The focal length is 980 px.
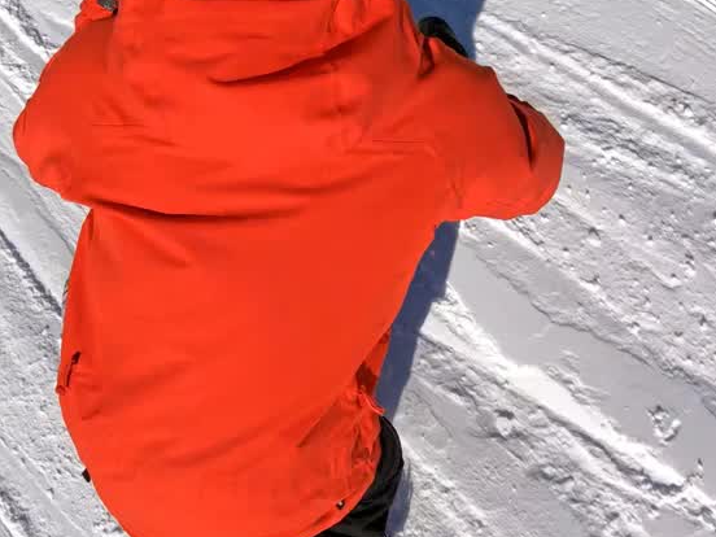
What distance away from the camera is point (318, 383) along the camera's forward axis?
1.31m

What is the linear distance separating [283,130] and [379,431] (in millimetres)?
634

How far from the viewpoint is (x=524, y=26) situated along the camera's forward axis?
7.68 feet

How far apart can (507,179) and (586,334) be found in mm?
770

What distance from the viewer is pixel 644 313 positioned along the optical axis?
6.84 ft

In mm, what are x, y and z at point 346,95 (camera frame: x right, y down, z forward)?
(-15, -206, 1183)

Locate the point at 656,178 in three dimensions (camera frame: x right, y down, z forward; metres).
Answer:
(0.64, -0.19, 2.19)

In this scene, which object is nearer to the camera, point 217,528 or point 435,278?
point 217,528

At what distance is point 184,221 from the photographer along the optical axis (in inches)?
47.6

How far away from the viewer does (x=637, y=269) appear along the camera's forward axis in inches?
83.4

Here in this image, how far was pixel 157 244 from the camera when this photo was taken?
3.98ft

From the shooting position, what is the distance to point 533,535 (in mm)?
1959

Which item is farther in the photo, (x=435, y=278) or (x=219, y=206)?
(x=435, y=278)

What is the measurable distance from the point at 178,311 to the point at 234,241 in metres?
0.11

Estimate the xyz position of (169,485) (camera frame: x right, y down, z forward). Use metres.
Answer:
(-0.25, 0.29, 1.29)

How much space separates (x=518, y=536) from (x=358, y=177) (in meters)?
1.03

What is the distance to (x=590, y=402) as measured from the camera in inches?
79.6

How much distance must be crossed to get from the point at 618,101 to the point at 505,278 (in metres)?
0.49

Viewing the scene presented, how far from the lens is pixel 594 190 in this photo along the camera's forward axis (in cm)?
219

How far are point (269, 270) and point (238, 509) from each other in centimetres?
35
